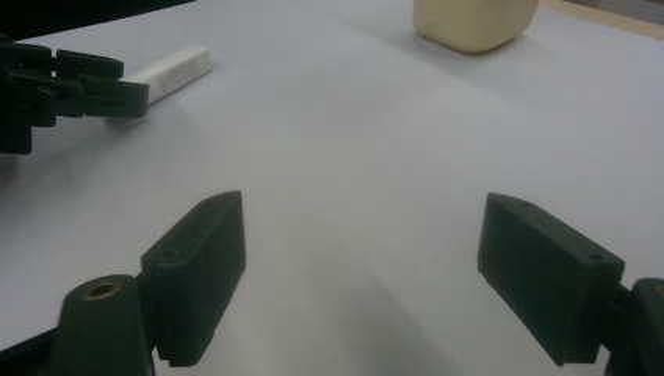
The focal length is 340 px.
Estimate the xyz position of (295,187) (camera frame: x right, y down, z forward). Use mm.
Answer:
(-20, -1, 193)

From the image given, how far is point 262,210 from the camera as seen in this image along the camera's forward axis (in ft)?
0.600

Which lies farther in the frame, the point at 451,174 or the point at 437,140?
the point at 437,140

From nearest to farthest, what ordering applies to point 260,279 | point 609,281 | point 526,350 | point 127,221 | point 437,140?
point 609,281 → point 526,350 → point 260,279 → point 127,221 → point 437,140

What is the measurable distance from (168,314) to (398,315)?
100 mm

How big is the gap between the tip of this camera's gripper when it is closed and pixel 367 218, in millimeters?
64

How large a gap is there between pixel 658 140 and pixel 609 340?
209 mm

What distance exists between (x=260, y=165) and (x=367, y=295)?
4.07 inches

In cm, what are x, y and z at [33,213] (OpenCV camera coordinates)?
(-16.8, 1.4, 19.0)

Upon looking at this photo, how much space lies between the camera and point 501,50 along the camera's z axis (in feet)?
0.951

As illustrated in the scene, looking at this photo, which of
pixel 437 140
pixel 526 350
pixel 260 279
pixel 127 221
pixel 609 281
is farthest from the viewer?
pixel 437 140

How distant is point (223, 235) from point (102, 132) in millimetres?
217

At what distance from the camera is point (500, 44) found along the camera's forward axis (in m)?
0.296

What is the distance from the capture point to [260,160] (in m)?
0.211

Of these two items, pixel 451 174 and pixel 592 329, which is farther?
pixel 451 174

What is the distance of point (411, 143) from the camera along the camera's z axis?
213 mm

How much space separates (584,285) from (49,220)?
0.780ft

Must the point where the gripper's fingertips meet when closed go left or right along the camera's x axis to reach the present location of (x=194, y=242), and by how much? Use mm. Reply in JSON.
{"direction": "left", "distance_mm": 37}

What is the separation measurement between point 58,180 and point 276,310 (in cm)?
16.8

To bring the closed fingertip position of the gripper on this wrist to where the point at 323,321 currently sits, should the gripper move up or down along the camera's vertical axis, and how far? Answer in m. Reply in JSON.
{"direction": "down", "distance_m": 0.048}

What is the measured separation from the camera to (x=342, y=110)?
0.242 metres

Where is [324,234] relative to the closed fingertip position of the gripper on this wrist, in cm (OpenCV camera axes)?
(-1.2, 1.6, 5.8)

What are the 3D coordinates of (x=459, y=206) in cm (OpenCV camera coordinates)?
(6.7, 0.9, 17.8)

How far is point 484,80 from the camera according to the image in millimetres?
259

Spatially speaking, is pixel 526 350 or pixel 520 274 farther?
pixel 526 350

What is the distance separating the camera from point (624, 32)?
0.984 ft

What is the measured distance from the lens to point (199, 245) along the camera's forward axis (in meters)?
0.069
